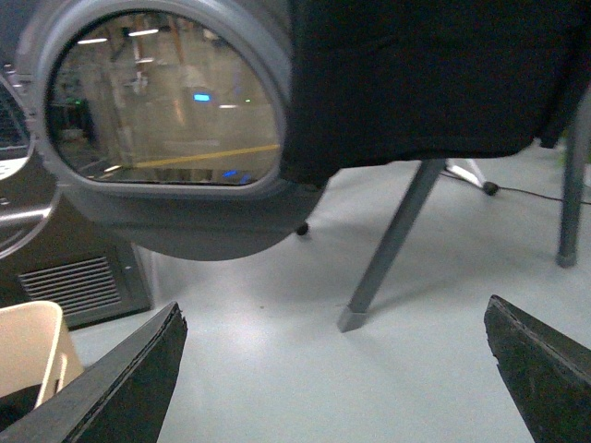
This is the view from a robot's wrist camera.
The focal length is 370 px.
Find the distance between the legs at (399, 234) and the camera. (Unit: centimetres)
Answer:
70.4 cm
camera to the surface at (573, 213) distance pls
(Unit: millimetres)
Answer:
885 mm
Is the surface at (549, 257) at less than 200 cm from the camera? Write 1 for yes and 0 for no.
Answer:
1
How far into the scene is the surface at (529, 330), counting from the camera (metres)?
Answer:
0.083 m
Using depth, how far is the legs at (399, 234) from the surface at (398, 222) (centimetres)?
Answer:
2.7 cm
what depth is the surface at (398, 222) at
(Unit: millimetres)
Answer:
691 mm
